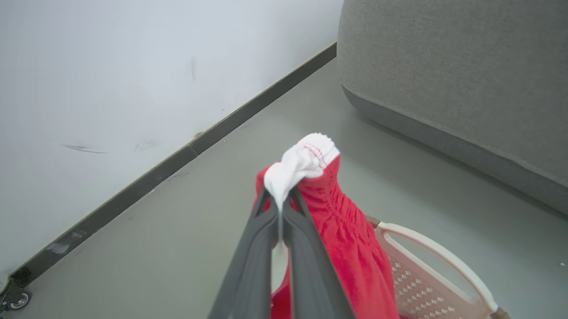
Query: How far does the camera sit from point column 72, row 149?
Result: 16 inches.
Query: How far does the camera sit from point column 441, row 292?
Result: 9 inches.
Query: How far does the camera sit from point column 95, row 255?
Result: 19 inches.
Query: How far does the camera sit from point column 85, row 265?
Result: 19 inches.
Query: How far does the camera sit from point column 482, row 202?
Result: 16 inches.
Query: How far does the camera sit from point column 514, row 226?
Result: 15 inches.
